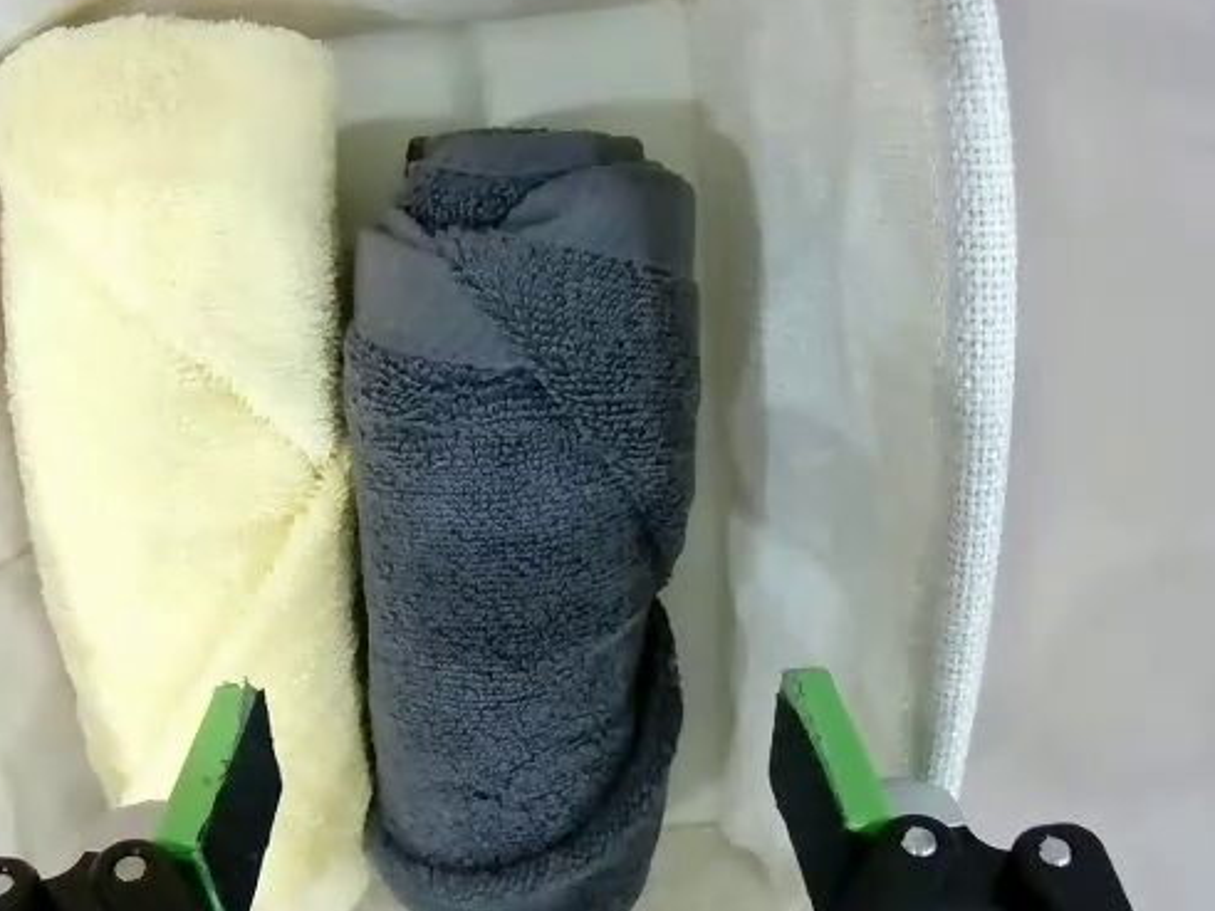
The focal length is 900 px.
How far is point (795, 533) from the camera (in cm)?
20.7
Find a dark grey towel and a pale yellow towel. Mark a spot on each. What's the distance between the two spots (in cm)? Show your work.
Dark grey towel: at (513, 585), depth: about 17.1 cm
Pale yellow towel: at (164, 409), depth: about 16.9 cm
Offset in the image plane: about 7.7 cm
Depth offset = 17.1 - 16.9 = 0.2 cm
Distance = sqrt(offset in the image plane^2 + depth offset^2) = sqrt(7.7^2 + 0.2^2) = 7.7 cm
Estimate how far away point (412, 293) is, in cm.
15.8
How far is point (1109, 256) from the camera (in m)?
0.228
